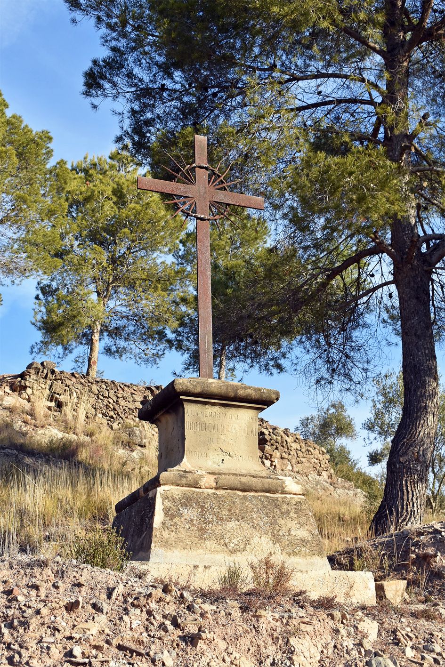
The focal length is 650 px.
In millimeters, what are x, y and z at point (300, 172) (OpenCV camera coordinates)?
(842, -1739, 7082)

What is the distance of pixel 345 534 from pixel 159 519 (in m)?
4.20

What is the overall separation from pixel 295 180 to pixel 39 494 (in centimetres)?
406

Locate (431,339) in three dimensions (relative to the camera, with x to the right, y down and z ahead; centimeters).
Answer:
(241, 7, 755)

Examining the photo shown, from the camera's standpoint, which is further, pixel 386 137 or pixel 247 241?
pixel 247 241

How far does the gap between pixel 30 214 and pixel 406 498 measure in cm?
1217

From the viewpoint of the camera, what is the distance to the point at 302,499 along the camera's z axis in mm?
4293

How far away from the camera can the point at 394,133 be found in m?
7.74

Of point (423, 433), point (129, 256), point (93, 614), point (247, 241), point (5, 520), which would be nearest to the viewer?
point (93, 614)

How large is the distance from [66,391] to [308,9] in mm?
9063

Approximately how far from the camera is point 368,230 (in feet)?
22.6

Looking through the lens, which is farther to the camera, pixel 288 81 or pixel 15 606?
pixel 288 81

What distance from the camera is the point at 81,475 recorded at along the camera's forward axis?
287 inches

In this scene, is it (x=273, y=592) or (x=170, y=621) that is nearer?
(x=170, y=621)

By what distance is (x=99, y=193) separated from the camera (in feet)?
60.5

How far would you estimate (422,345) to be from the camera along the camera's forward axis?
7.45m

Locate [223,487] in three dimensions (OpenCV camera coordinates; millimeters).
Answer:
(6, 947, 4020)

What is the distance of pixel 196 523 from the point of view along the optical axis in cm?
379

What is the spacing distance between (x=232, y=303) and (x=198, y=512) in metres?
4.81

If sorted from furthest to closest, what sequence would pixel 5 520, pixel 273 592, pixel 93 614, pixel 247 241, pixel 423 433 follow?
pixel 247 241 > pixel 423 433 > pixel 5 520 > pixel 273 592 > pixel 93 614

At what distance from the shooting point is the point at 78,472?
322 inches

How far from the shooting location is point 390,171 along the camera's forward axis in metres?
6.82

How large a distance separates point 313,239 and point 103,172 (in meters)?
13.6
